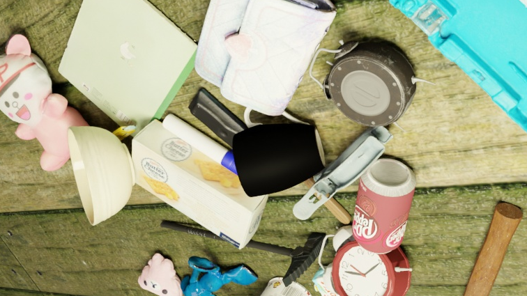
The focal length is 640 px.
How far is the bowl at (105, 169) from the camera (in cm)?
95.4
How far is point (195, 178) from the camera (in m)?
0.91
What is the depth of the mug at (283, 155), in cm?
79.4
